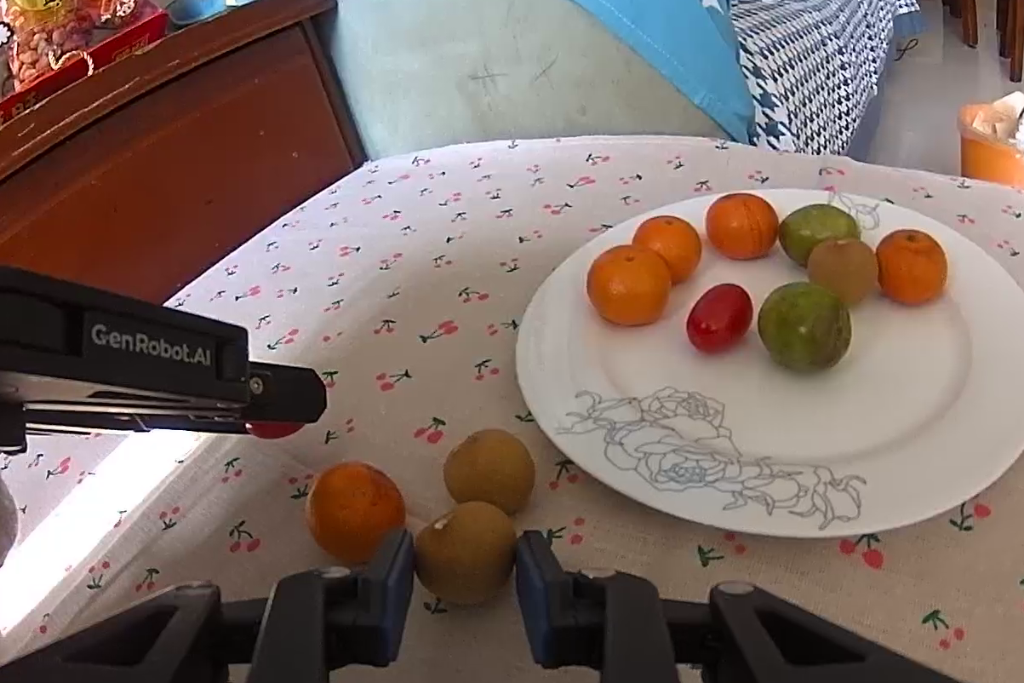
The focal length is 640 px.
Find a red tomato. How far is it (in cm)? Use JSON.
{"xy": [717, 320], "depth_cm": 20.9}
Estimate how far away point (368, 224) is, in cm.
41.0
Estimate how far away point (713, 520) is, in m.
0.15
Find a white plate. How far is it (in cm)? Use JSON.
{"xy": [935, 401], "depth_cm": 16.4}
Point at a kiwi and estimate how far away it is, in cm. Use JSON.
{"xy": [491, 467], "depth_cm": 18.7}
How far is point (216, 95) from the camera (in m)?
0.41
